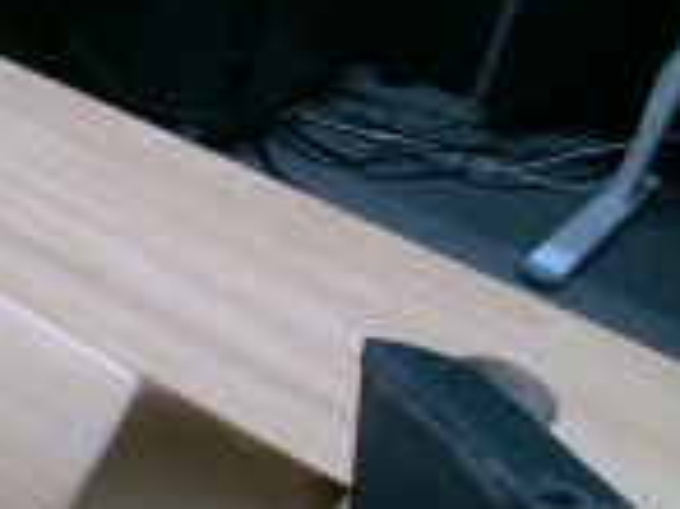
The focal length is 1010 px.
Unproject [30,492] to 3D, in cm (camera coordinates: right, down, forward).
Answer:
(-1.8, 1.4, 5.6)

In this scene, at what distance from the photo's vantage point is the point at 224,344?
439 mm

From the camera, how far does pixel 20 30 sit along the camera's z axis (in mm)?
1711

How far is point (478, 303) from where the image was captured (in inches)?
20.29

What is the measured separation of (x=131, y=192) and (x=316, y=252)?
0.101 metres

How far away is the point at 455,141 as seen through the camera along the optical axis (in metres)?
2.217

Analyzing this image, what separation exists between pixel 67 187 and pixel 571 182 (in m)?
1.757

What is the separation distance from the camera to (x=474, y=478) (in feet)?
0.259

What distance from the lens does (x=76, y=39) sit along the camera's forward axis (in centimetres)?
180.6

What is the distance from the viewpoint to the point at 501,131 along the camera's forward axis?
2.292m

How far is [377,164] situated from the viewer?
2065 mm

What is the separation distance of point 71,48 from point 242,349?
1.515 m

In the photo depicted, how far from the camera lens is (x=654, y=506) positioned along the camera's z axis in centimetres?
42.2

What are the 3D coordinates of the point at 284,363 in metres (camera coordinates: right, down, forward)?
(-0.025, 0.047, 0.440)

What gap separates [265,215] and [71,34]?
1388 millimetres

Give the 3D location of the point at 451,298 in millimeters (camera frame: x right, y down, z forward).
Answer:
(50, 22, 512)

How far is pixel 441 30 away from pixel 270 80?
21.57 inches
